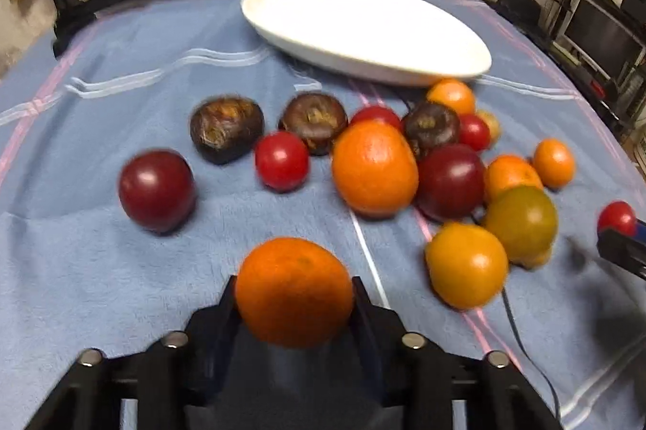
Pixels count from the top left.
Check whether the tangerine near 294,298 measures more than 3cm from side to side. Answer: yes
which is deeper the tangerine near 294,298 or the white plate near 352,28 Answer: The white plate, by depth.
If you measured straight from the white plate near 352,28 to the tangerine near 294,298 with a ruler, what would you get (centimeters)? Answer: Best guess: 29.0cm.
